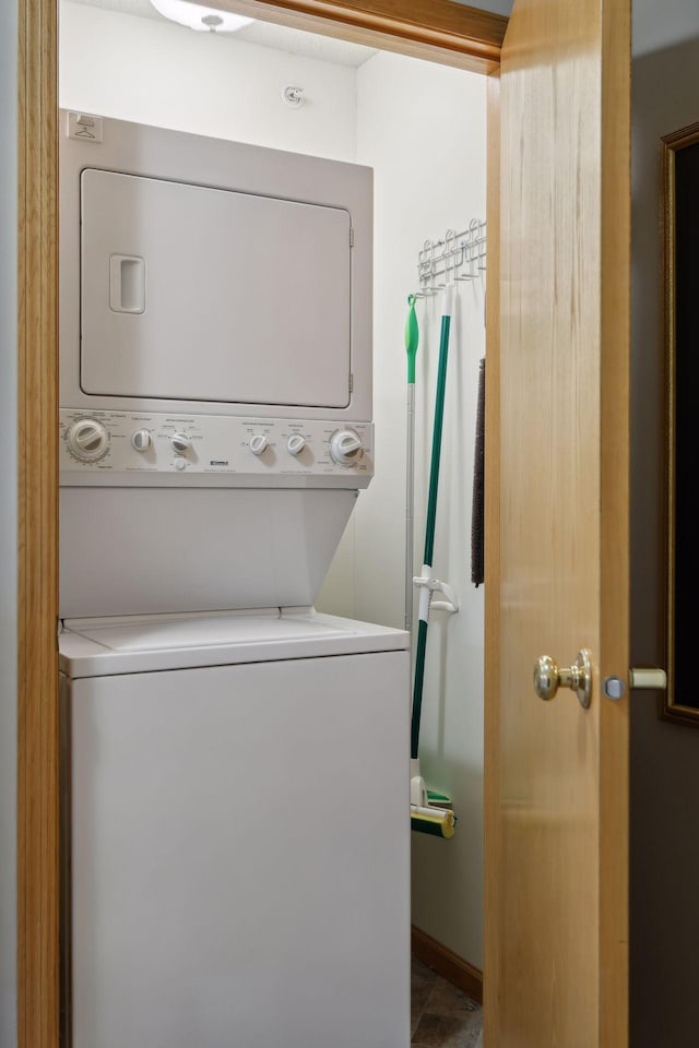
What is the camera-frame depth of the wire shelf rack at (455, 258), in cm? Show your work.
Edges: (484, 220), (418, 298)
Actual size parallel to the image plane ≈ 28.5 cm
Size in pixels = √((484 - 418)² + (298 - 220)²) = 102 px
Focal length ≈ 940 px
Depth = focal length · actual size / size in pixels = 940 · 28.5 / 102 = 262.6 cm
